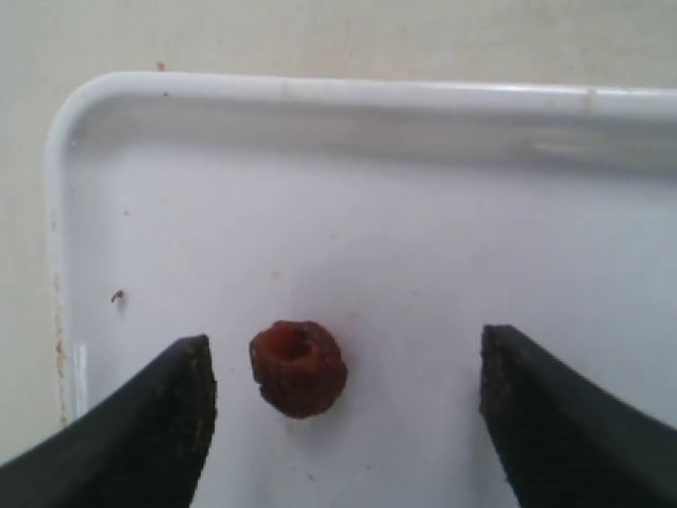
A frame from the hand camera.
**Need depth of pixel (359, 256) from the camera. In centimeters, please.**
14.2 centimeters from the camera.

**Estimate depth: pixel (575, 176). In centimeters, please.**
Looks like 12.3 centimeters.

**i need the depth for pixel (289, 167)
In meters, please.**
It's 0.145 meters away.

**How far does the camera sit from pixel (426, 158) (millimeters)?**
Looks like 133 millimeters.

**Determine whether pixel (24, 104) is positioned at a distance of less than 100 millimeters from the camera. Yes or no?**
no

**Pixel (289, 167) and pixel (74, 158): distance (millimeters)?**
Close to 68 millimeters.

